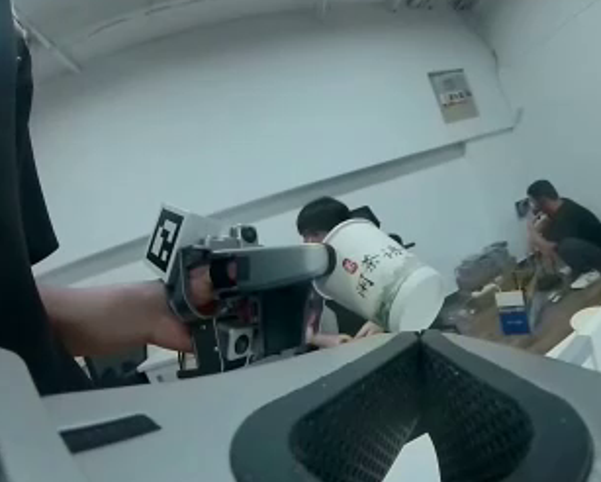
The spot at (406, 157) closer than 1 meter to the lens? Reply YES or NO.
=> NO
Tell me the distance from the viewpoint to the spot at (372, 245). Measure in m. Reply in plain English.
=> The range from the camera to the spot at (372, 245) is 0.23 meters.
Which is nearer to the camera, would you say: the spot at (496, 85) or the spot at (179, 324)? Reply in plain English.
=> Measured from the camera, the closer of the spot at (496, 85) and the spot at (179, 324) is the spot at (179, 324).
Work out how far the spot at (406, 157) is from the spot at (179, 324). Measure in m. Reply in plain English.
=> The vector from the spot at (406, 157) to the spot at (179, 324) has a length of 2.61 meters.
The spot at (376, 73) further away than the spot at (171, 283)? Reply YES or NO.
=> YES
Camera-to-spot at (517, 253) range, in m? Reply in plain English.
=> The spot at (517, 253) is at a depth of 2.52 meters.
